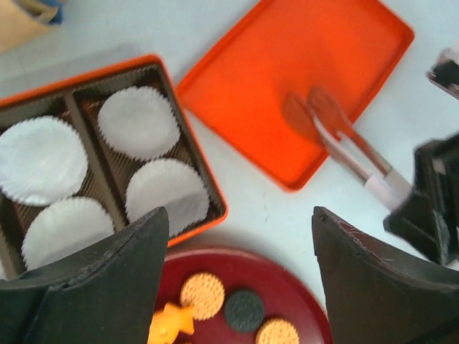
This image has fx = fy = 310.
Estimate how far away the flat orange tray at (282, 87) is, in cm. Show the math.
Physical span ≈ 20.8 cm
Opposite edges: (240, 20), (358, 116)
Span in the image = sqrt((358 - 240)^2 + (116 - 20)^2) = 152 px
Depth = focal length * physical span / span in the image = 310 * 20.8 / 152 = 42.4 cm
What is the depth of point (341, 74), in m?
0.44
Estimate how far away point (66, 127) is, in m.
0.35
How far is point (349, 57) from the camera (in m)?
0.45
